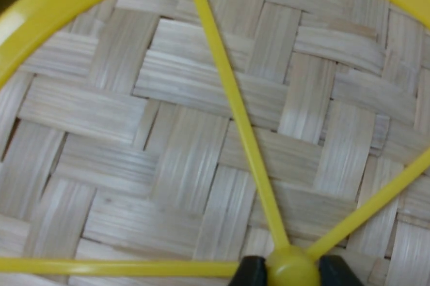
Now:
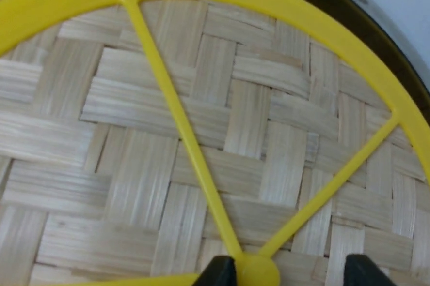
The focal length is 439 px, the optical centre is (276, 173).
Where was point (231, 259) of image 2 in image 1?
on the gripper
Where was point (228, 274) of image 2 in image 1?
on the gripper
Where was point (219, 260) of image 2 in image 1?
on the gripper
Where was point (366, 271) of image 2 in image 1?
on the gripper
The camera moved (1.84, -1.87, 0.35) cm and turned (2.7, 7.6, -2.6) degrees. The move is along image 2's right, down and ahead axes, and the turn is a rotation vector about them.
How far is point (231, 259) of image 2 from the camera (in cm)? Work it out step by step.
In image 1: it moves with the camera, so can't triangulate
Depth by eye ≈ 11.1 cm
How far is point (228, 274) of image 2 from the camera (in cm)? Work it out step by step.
In image 1: it moves with the camera, so can't triangulate
Depth by eye ≈ 10.4 cm
